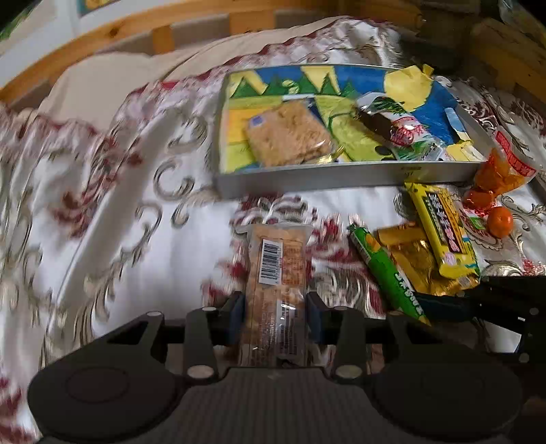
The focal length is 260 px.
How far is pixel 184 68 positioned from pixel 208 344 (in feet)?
1.66

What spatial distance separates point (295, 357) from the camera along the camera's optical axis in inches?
5.05

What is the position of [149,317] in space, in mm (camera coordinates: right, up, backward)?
(-51, -32, -90)

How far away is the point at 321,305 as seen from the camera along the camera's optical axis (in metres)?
0.12

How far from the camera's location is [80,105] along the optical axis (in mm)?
312

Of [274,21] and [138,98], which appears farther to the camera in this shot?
[274,21]

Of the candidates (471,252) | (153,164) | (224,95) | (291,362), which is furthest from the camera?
(224,95)

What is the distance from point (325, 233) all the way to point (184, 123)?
26.3 cm

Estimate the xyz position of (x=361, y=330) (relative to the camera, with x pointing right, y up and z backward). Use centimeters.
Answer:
(3.1, -3.3, -8.2)

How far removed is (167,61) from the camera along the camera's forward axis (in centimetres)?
39.0

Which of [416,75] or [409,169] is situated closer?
[409,169]

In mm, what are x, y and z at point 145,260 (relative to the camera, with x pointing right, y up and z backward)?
(-108, -19, -192)

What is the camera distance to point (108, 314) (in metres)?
0.16

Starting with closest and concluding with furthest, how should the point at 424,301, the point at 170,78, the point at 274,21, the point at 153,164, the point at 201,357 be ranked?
the point at 201,357 < the point at 424,301 < the point at 153,164 < the point at 170,78 < the point at 274,21

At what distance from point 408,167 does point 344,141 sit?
9.0cm

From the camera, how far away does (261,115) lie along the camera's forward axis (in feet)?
0.89

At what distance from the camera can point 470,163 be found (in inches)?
8.16

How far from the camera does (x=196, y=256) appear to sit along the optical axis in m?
0.19

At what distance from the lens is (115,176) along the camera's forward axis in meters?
0.22

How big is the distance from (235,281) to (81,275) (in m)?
0.13

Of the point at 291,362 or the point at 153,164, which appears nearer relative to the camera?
the point at 291,362

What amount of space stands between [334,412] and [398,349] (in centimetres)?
3.1

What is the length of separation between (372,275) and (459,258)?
0.274 feet
